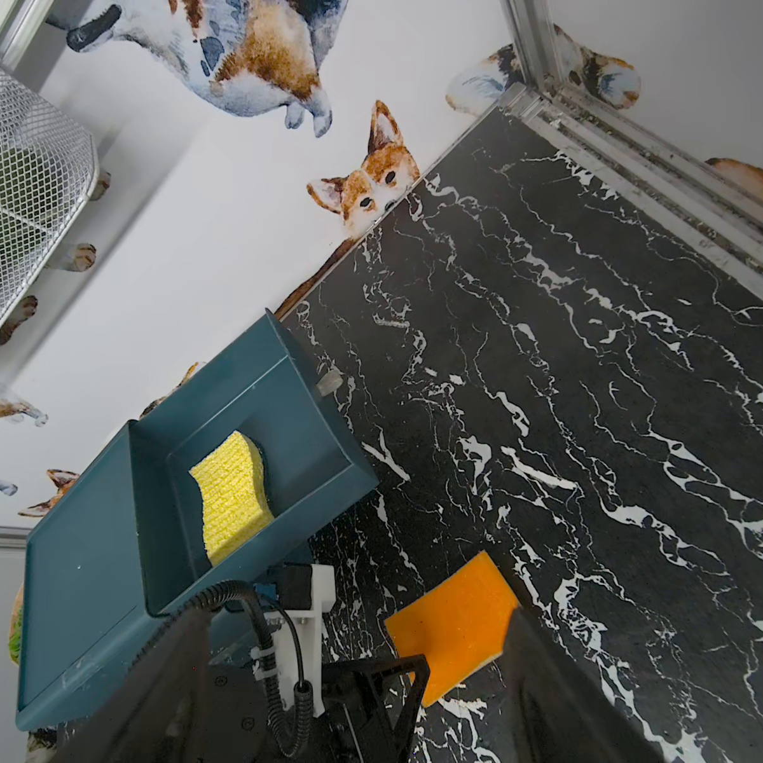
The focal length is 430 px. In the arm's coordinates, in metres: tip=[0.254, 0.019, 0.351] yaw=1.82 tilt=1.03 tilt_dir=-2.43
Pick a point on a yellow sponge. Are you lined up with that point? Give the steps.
Yellow sponge: at (233, 493)
Where the gripper would land if lowered vertically: (607, 601)
Error right in the image ~ -0.263 m
Error up in the image ~ 0.081 m
Image right, in the arm's axes = (cos(yaw), sin(yaw)) = (cos(1.82), sin(1.82)) = (-0.247, 0.969)
Image up, in the arm's axes = (-sin(yaw), cos(yaw)) = (-0.969, -0.247)
Move = error right * image right + error up * image up = -0.263 * (-0.247, 0.969) + 0.081 * (-0.969, -0.247) = (-0.014, -0.275) m
Target = tip + move = (0.254, 0.019) + (-0.014, -0.275) = (0.240, -0.256) m
Length of the move = sqrt((-0.014)**2 + (-0.275)**2) = 0.275 m
Lined up (within 0.02 m)? 0.275 >= 0.02, so no
